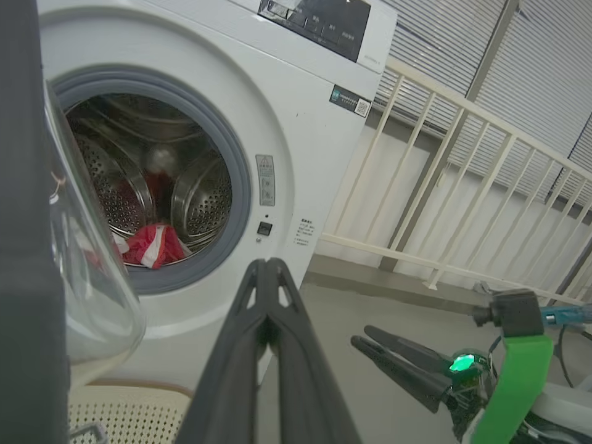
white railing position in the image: (468, 204)
